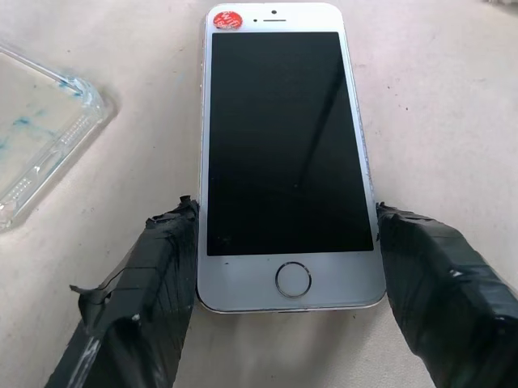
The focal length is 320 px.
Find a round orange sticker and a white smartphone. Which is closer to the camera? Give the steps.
Round orange sticker: at (229, 19), depth ≈ 13.1 cm
White smartphone: at (288, 226), depth ≈ 9.7 cm
Depths: 9.7 < 13.1
Closer: white smartphone
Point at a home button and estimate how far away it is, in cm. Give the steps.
Location: (292, 276)
Edges: (275, 280), (311, 280)
Apparent span = 311 - 275 = 36 px
Physical span ≈ 1.0 cm
Distance = focal length × physical span / apparent span = 320 × 1.0 / 36 = 8.9 cm
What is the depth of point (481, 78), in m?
0.12
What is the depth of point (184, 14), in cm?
13.6
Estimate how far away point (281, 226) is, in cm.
9.7
